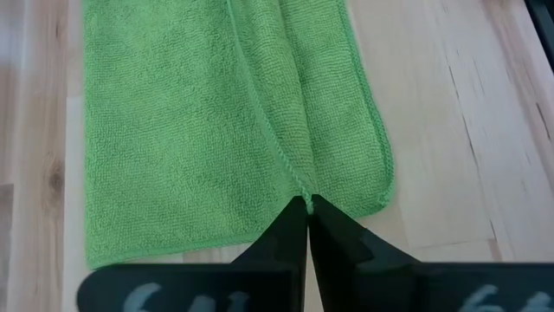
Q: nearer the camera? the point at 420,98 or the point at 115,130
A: the point at 420,98
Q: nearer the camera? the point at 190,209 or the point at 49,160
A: the point at 190,209
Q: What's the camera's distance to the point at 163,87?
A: roughly 0.198 metres
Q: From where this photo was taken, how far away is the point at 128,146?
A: roughly 0.192 metres
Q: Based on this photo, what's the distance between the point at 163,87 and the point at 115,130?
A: roughly 0.045 metres
